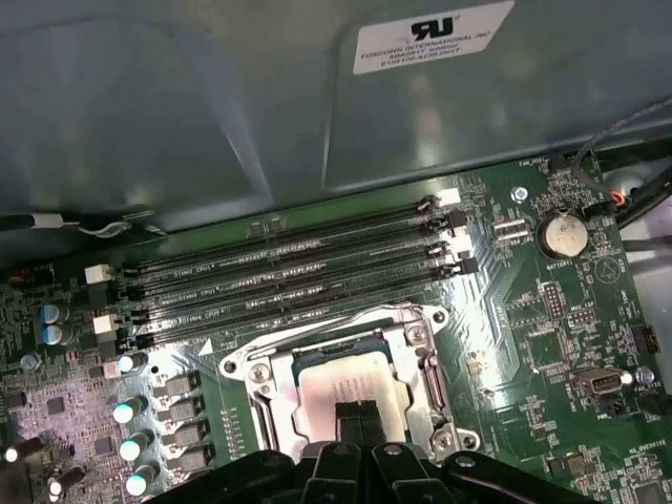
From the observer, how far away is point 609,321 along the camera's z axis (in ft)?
0.630

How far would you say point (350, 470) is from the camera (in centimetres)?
9.7

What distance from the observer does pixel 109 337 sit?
0.162 metres

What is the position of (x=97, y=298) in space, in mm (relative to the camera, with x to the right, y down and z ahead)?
(-94, 17, 163)

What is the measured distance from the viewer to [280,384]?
0.574 feet

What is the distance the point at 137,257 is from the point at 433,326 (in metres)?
0.134

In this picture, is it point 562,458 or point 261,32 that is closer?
point 261,32

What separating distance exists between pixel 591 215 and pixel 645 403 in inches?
3.50

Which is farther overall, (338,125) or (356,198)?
(356,198)

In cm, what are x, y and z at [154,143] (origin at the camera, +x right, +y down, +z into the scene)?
(-4.5, -2.9, 10.5)

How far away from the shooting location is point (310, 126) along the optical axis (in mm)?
113

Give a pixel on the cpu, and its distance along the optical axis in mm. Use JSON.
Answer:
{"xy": [341, 386], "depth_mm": 174}

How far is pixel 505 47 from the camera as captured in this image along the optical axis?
0.306ft

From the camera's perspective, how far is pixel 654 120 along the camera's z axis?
190mm

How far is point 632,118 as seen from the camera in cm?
16.2

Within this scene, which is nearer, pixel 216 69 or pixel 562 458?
pixel 216 69

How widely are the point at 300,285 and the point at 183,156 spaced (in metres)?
0.082

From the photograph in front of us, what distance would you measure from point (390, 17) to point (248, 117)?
1.65 inches
